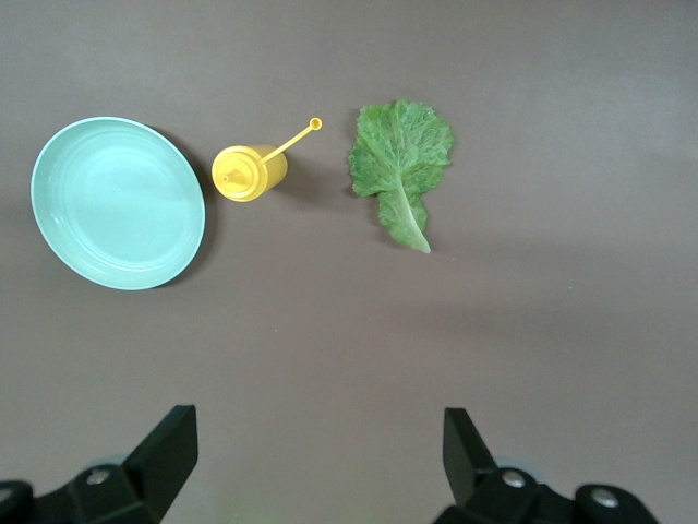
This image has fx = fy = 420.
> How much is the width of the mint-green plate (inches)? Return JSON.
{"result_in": 7.8}
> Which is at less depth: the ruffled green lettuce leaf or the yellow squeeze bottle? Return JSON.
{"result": "yellow squeeze bottle"}
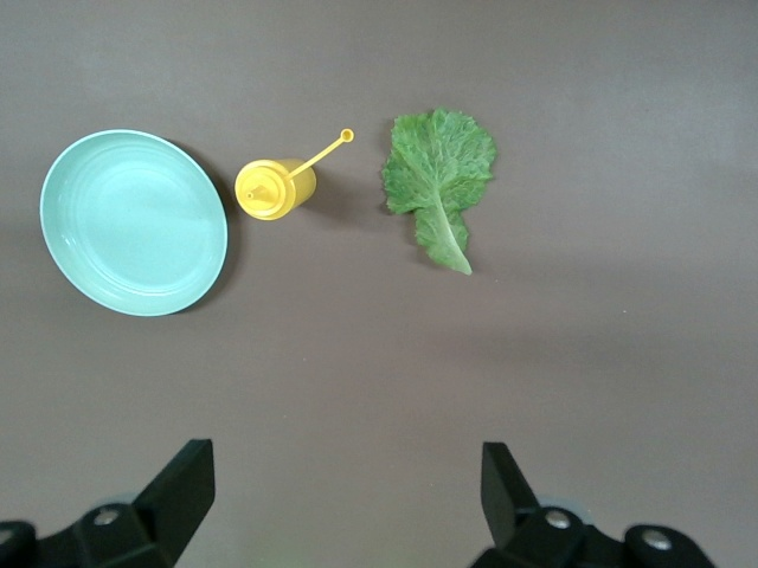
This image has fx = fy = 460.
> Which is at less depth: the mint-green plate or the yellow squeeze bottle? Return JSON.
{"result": "yellow squeeze bottle"}
